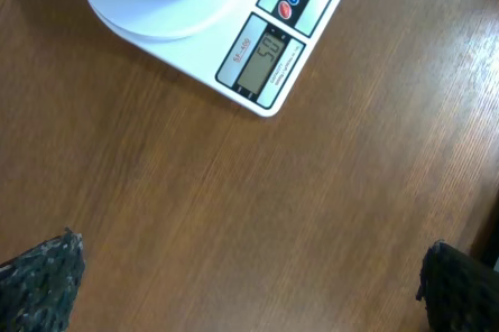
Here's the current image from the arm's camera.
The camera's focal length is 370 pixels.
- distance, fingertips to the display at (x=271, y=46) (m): 0.248
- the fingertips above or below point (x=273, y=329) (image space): above
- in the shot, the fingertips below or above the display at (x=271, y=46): below
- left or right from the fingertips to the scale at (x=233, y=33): left
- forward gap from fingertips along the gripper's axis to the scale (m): 0.248
